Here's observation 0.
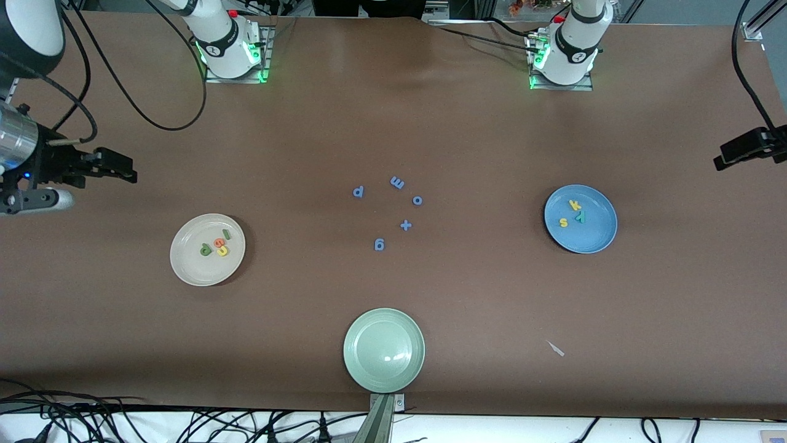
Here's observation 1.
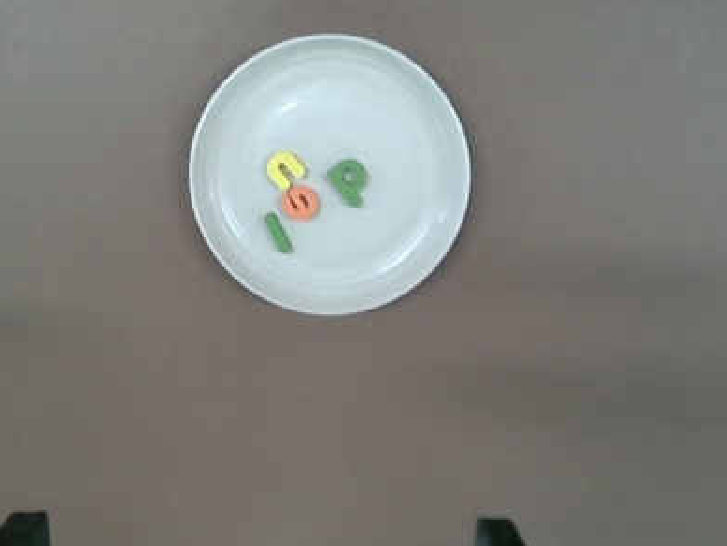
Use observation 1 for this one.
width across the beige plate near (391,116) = 20 centimeters
